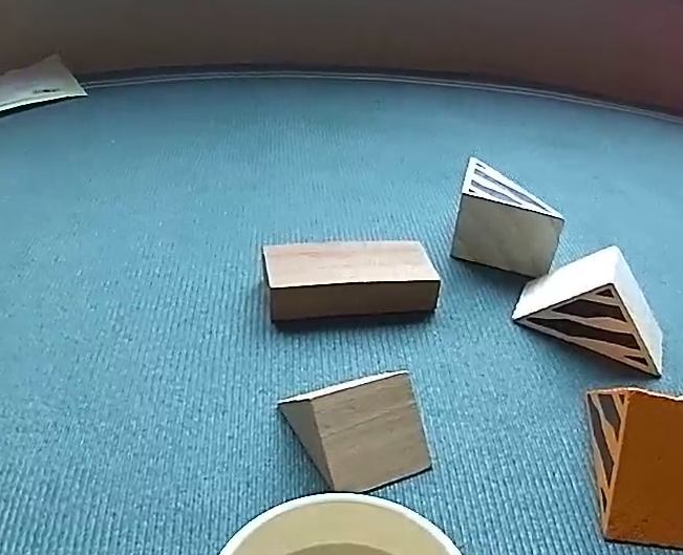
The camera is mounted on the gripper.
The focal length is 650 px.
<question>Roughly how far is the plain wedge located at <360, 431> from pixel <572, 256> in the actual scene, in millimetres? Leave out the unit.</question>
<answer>160</answer>
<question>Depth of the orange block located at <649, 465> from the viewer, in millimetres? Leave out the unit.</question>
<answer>154</answer>
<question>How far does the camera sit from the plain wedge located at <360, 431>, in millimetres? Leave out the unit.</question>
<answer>163</answer>
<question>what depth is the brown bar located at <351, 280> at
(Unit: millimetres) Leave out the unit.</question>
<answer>217</answer>
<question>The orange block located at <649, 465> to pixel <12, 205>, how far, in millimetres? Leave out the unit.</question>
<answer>292</answer>
